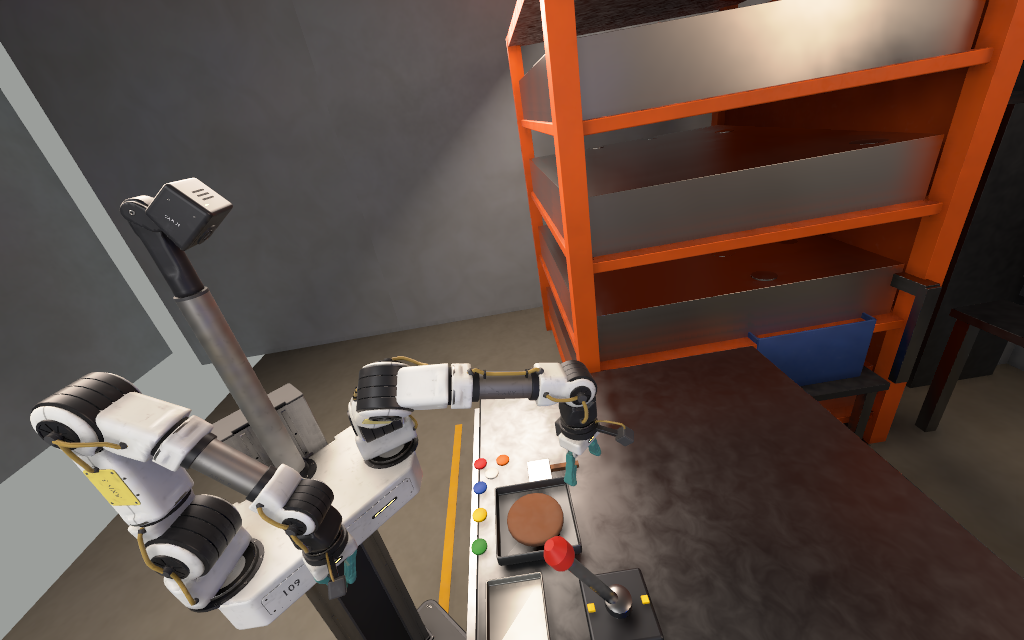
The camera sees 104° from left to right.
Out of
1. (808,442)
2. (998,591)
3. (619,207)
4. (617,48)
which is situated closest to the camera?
(998,591)

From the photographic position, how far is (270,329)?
4.186m

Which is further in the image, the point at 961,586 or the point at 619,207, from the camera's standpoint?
the point at 619,207

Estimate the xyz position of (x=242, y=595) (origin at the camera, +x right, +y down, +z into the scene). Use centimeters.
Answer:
(-46.0, 47.0, 68.3)

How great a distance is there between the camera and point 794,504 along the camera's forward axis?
3.446 feet

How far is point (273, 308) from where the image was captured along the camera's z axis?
4082 millimetres

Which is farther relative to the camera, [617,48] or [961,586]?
[617,48]

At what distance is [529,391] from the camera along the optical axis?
25.65 inches

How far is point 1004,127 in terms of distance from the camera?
1788mm

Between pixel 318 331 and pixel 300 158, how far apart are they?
1.714 metres

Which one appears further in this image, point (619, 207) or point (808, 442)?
point (619, 207)

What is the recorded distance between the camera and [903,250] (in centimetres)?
183.7

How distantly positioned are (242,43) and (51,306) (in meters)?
2.920

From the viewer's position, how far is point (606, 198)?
157.0 centimetres

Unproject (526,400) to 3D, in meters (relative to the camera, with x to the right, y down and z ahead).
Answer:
(0.058, 0.322, 1.600)

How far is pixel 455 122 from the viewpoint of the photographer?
11.204ft

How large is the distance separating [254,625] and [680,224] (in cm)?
174.0

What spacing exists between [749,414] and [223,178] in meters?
4.258

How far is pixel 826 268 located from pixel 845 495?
1.217m

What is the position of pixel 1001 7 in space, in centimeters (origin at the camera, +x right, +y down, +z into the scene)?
(160.9, -102.7, 131.6)

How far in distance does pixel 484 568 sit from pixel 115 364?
4.986 metres

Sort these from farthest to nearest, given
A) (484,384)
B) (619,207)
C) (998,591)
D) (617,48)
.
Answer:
(619,207), (617,48), (998,591), (484,384)

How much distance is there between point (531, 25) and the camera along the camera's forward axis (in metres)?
2.169
